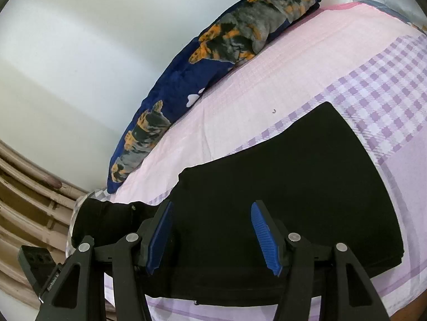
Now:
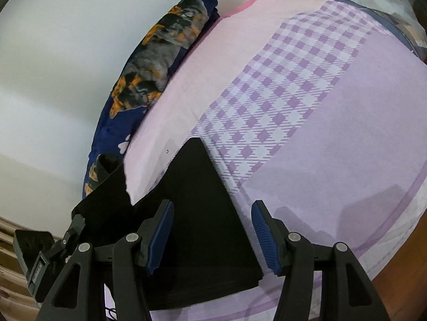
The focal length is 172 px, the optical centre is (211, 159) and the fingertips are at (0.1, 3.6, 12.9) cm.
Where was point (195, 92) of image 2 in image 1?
[312, 62]
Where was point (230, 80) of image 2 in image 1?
[356, 64]
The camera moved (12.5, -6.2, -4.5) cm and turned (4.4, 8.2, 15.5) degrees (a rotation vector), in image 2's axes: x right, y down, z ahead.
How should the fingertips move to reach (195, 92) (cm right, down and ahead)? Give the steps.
Match in image 1: (312, 62)
Lens distortion: too large to triangulate
Depth ≈ 31.2 cm
Right of the camera ≈ -3.1 cm
Down from the camera ≈ -12.8 cm
Offset = (right, down, depth) - fingertips = (-3.1, -12.8, 31.2) - (0.1, 3.6, 12.9) = (-3.2, -16.4, 18.3) cm
Would closing now pinch that exact spot? no
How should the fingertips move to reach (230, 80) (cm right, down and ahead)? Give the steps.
Match in image 1: (356, 64)
Lens distortion: too large to triangulate
Depth ≈ 24.6 cm
Right of the camera ≈ 2.9 cm
Down from the camera ≈ -12.1 cm
Offset = (right, down, depth) - fingertips = (2.9, -12.1, 24.6) - (0.1, 3.6, 12.9) = (2.8, -15.7, 11.7) cm
Would closing now pinch that exact spot? no
